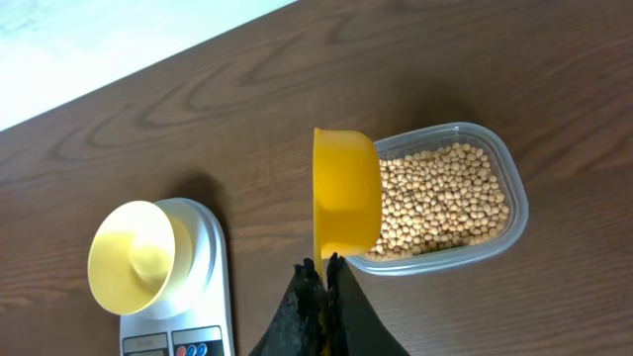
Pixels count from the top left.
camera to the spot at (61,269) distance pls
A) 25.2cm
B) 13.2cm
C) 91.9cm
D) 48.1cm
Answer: D) 48.1cm
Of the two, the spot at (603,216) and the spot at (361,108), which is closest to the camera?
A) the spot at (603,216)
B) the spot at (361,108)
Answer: A) the spot at (603,216)
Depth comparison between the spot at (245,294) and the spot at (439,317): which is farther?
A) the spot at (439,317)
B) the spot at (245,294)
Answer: B) the spot at (245,294)
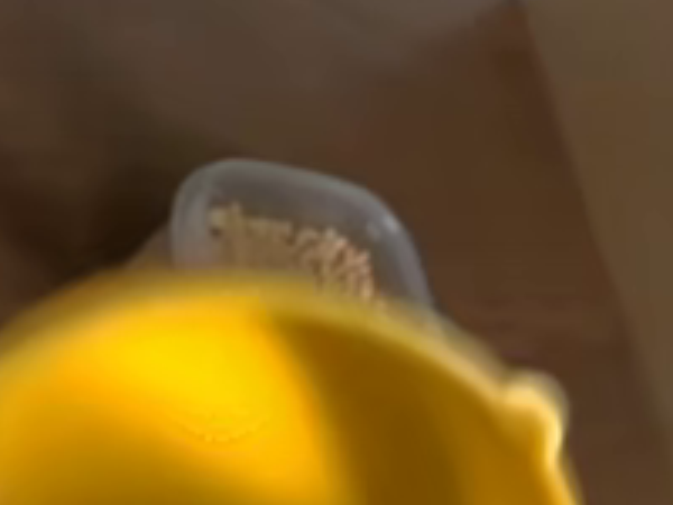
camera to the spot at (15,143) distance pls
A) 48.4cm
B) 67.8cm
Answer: A) 48.4cm
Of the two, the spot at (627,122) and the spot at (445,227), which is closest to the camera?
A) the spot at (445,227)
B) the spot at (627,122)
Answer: A) the spot at (445,227)
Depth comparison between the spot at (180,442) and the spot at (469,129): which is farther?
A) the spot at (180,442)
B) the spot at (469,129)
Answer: B) the spot at (469,129)
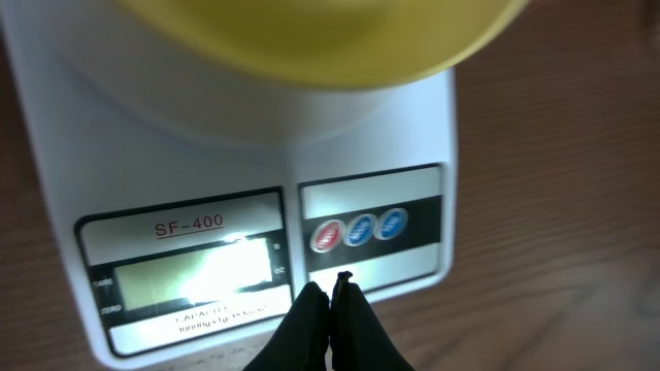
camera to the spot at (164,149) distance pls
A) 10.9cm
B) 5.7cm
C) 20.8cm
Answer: A) 10.9cm
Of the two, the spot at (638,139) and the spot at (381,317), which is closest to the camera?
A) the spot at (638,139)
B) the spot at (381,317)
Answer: B) the spot at (381,317)
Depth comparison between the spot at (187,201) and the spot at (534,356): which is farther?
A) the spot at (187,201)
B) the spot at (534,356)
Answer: B) the spot at (534,356)
